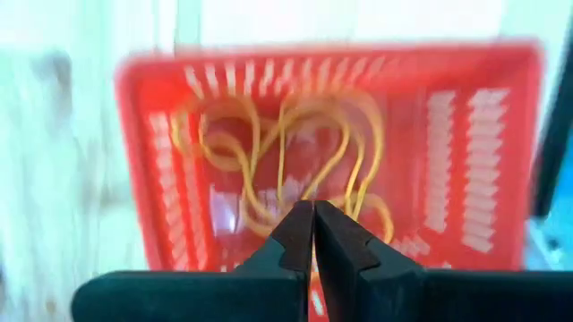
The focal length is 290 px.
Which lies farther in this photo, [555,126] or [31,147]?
[555,126]

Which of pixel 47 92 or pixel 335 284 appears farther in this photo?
pixel 47 92

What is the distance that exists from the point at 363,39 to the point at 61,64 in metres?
0.146

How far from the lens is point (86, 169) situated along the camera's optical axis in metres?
0.141

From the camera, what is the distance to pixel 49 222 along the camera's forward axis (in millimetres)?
143

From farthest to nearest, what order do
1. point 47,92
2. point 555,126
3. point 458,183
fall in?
point 555,126
point 458,183
point 47,92

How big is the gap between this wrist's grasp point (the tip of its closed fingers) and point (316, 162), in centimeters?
5.4

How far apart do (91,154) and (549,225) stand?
0.943ft

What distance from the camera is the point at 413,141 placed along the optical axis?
167 mm

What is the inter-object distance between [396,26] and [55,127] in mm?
178

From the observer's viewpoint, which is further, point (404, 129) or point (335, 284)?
point (404, 129)

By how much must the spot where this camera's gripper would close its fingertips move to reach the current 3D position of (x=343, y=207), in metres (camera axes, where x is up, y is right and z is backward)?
(-0.006, 0.022, -0.059)

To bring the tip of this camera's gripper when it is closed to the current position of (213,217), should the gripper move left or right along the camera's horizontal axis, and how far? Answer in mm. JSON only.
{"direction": "left", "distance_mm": 50}

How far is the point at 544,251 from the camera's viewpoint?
0.635 ft

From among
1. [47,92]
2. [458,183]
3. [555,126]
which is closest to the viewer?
[47,92]

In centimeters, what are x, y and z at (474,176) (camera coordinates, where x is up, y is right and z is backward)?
(-0.7, 9.5, -14.7)

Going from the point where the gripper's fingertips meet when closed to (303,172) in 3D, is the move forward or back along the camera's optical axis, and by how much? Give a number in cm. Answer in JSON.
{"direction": "forward", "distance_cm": 5.0}

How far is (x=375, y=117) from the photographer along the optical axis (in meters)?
0.161

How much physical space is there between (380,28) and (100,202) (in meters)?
0.171

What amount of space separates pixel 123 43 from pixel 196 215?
89 mm

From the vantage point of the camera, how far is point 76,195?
0.467 ft

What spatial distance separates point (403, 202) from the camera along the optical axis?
174 mm

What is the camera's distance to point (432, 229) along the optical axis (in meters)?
0.173

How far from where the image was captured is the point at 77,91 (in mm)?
134

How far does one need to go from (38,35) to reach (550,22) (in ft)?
0.889

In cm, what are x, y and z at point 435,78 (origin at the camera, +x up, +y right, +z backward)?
(4.4, 7.5, -14.8)

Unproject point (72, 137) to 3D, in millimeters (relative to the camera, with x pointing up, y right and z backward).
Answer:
(13, -103, -137)
